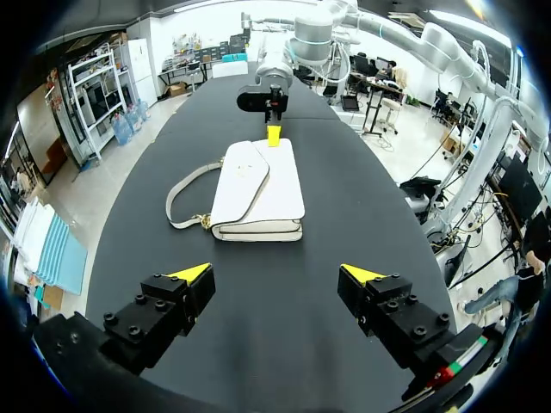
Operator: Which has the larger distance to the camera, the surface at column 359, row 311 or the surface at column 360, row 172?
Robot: surface at column 360, row 172
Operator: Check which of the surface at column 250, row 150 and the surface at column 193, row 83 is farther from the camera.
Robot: surface at column 193, row 83
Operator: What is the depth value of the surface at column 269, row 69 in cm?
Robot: 35.7
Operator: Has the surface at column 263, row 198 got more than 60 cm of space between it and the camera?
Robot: No.
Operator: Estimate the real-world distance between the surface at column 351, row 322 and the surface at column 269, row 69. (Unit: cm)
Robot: 53.4
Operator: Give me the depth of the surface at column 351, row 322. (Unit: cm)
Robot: 19.7
